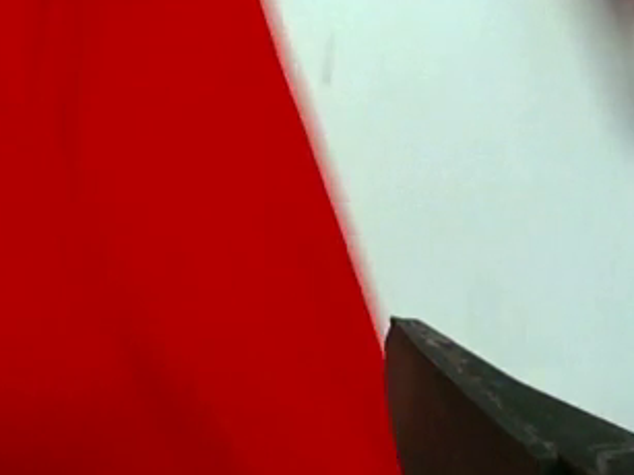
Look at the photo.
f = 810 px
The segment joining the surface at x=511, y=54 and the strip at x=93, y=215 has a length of 27.1 cm.
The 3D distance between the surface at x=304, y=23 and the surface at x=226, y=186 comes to 10.2 cm.
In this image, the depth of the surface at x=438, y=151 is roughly 45.5 cm.
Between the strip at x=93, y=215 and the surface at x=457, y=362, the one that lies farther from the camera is the strip at x=93, y=215.
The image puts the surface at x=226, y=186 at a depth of 37.9 cm.
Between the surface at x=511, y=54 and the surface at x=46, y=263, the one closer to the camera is the surface at x=46, y=263.
